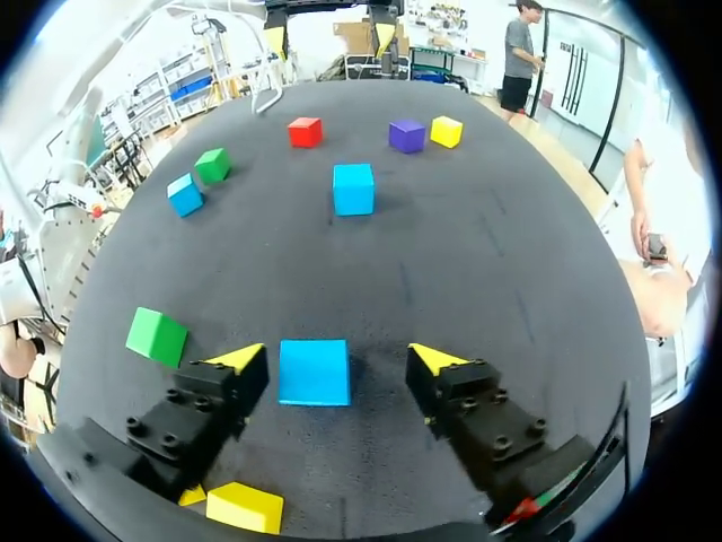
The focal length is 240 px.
From the lens, the blue cube at (314, 370) is about 9.2 cm away.
Seen from the camera, the surface at (298, 451) lies at a depth of 9.4 cm.
The camera is separated from the surface at (401, 172) by 22.4 cm.
In the depth comparison of the surface at (469, 250) and the surface at (188, 146), the closer one is the surface at (469, 250).
Of the surface at (380, 287) and the surface at (281, 243), the one in front from the camera's view is the surface at (380, 287).
